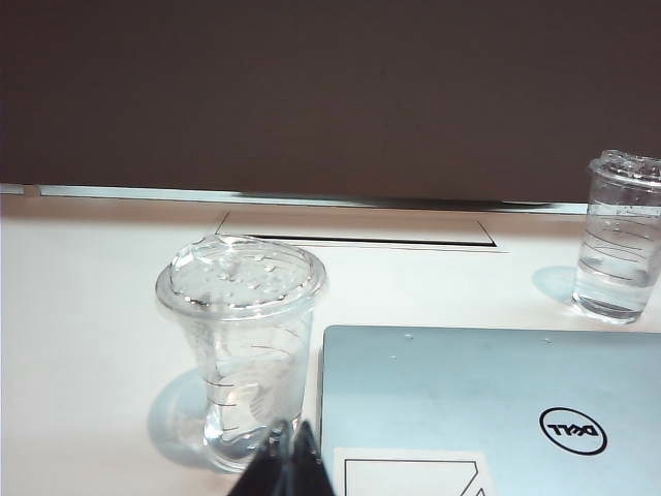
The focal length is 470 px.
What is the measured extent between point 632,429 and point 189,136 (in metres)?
0.631

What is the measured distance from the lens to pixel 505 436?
0.976 ft

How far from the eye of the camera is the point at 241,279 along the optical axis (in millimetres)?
260

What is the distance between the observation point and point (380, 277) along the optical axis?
530 mm

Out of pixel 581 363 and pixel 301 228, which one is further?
pixel 301 228

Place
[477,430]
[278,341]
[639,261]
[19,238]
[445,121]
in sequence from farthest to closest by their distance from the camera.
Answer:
1. [445,121]
2. [19,238]
3. [639,261]
4. [477,430]
5. [278,341]

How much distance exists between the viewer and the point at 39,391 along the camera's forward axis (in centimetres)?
34.7

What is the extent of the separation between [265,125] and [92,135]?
0.840 ft

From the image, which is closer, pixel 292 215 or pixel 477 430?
pixel 477 430

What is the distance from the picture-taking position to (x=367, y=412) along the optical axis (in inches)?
12.25

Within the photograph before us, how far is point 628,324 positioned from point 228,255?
0.399 metres

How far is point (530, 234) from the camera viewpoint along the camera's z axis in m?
0.667

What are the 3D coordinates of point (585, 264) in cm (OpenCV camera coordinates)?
(24.3, 1.5, 46.5)

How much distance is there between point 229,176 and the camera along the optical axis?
72.0 cm

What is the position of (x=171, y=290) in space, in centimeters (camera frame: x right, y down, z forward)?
(-8.8, 2.2, 24.6)

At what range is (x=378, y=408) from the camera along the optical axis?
1.035 feet

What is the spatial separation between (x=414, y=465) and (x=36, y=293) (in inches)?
16.08
